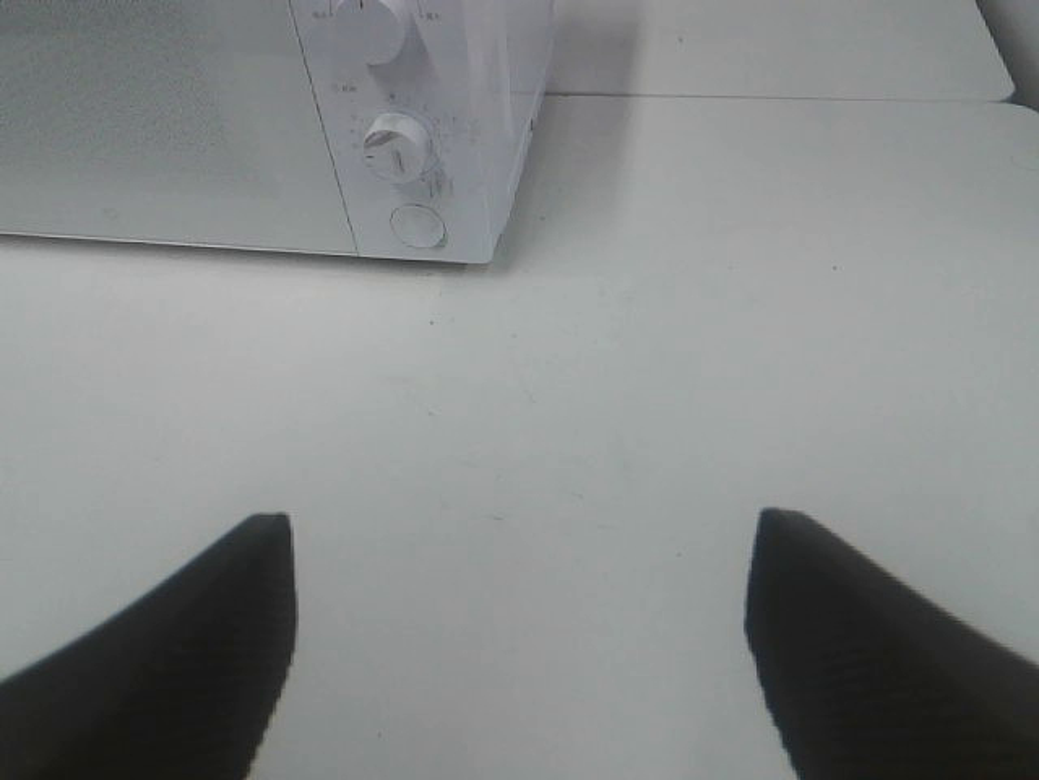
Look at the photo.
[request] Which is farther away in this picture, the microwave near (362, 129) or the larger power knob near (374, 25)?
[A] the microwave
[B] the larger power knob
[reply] A
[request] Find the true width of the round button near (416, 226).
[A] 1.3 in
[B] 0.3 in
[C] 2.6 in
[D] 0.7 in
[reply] A
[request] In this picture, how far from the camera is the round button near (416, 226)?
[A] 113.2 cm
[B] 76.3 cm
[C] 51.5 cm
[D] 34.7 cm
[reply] C
